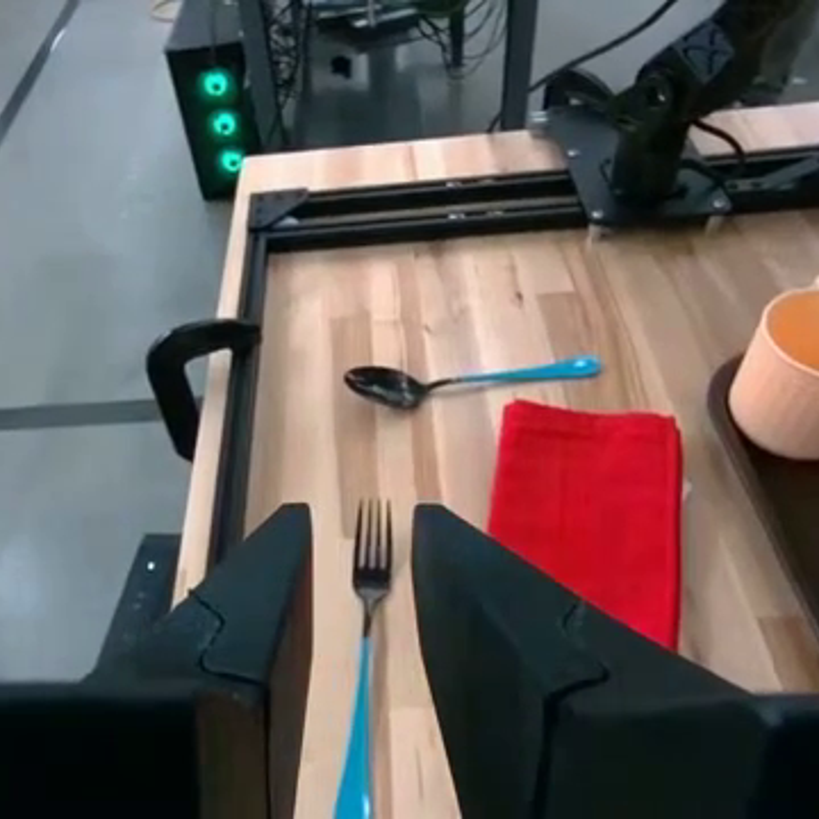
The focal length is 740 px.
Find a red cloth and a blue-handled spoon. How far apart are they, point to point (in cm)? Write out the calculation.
Red cloth: pixel (590, 467), depth ≈ 50.8 cm
Blue-handled spoon: pixel (383, 385), depth ≈ 57.1 cm
Gap across the image ≈ 14.9 cm
Depth gap = 57.1 − 50.8 = 6.3 cm
Distance = √(gap across the image² + depth gap²) = √(14.9² + 6.3²) = 16.2 cm
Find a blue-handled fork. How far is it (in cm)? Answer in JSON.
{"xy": [374, 515], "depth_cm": 51.8}
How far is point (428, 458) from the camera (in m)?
0.547
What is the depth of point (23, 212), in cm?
251.1
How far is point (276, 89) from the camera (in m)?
1.721
